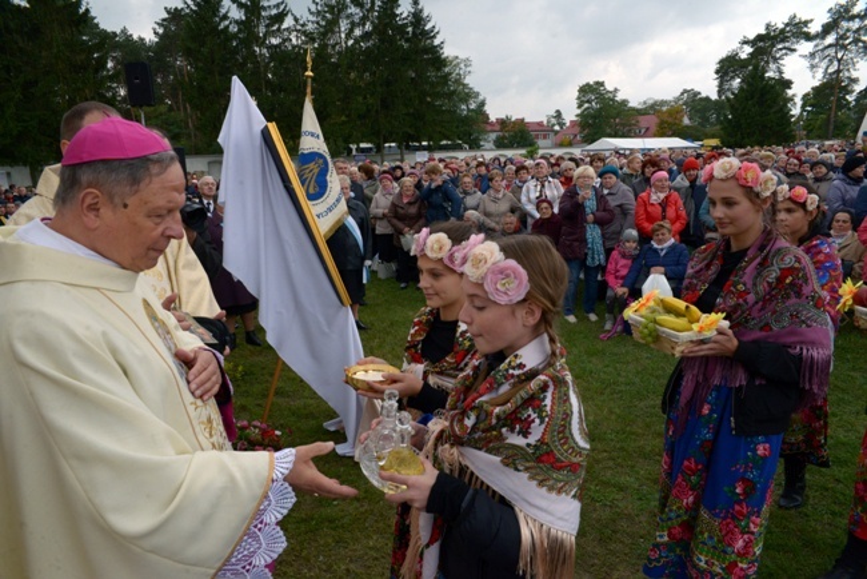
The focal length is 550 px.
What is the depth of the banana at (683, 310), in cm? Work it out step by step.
Edge pixels: (660, 300), (700, 318)
True size ≈ 22.0 cm
Apparent size = √((700 - 660)² + (318 - 300)²) = 44 px
Distance from the camera = focal length · true size / apparent size = 550 · 22.0 / 44 = 275.0 cm
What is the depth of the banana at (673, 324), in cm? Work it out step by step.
Edge pixels: (654, 320), (691, 326)
True size ≈ 18.1 cm
Apparent size = √((691 - 654)² + (326 - 320)²) = 37 px
Distance from the camera = focal length · true size / apparent size = 550 · 18.1 / 37 = 269.1 cm
